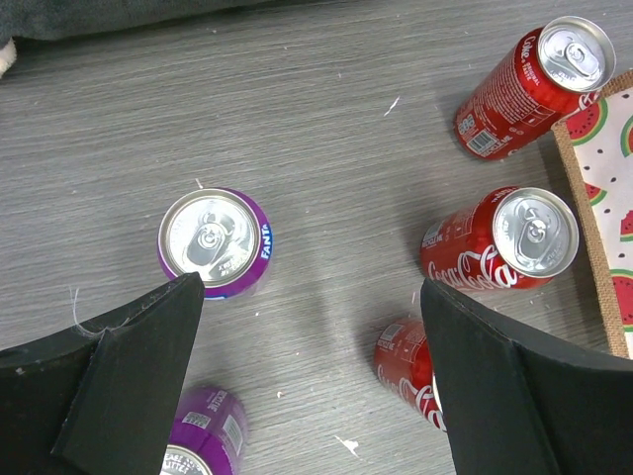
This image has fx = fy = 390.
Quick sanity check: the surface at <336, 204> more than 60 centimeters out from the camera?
no
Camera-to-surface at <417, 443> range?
31 centimeters
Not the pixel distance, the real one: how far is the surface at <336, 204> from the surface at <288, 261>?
6 centimeters
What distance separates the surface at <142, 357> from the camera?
10 centimeters
